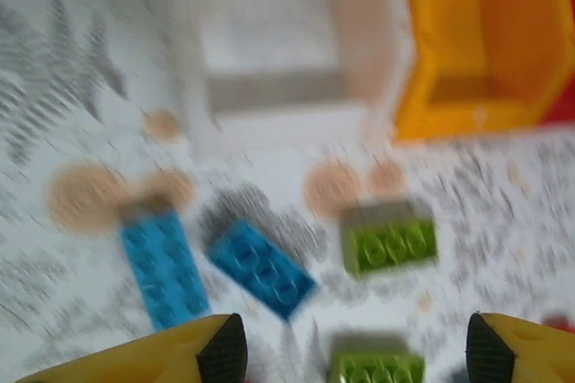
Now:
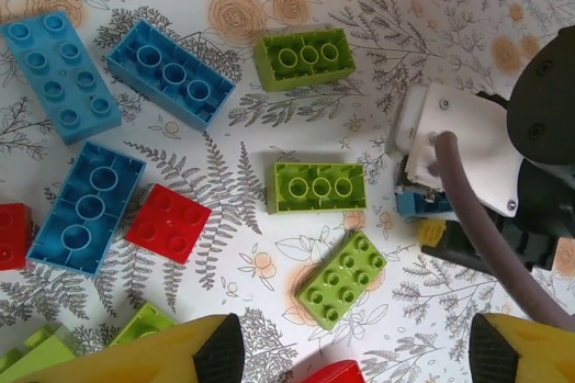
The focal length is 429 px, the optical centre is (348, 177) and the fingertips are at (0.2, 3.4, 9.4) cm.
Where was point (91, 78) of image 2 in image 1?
[190, 277]
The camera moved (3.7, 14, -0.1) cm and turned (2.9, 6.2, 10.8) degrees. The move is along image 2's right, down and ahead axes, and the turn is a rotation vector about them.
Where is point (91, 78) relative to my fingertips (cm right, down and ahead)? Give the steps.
Match in image 1: (190, 277)
Lens distortion: small
With the camera's turn undone = (190, 277) rotated by (-2.9, -6.2, -10.8) degrees = (158, 339)
Disparity in y = 339 - 78 = 261 px
Pixels from centre = 339 - 177 = 162 px
Depth = (focal length · move down - pixels from centre · move ahead) / disparity = (429 · 14 - 162 · (-0.1)) / 261 = (6006 - (-16.2)) / 261 = 6022.2 / 261 = 23.1 cm
Right of the camera ≈ -14.0 cm
Down from the camera ≈ -5.4 cm
From the fingertips = (right, down, depth) - fingertips = (-14.0, -5.4, 23.1) - (0.2, 3.4, 9.4) = (-14.2, -8.8, 13.7) cm
Would the fingertips close on that exact spot? no
